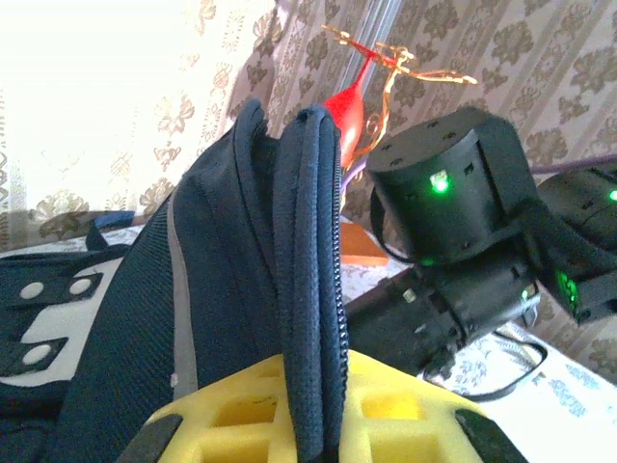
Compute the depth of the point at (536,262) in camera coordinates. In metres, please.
Approx. 0.197 meters
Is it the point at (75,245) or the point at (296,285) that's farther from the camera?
The point at (75,245)
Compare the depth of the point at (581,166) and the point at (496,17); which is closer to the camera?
The point at (581,166)
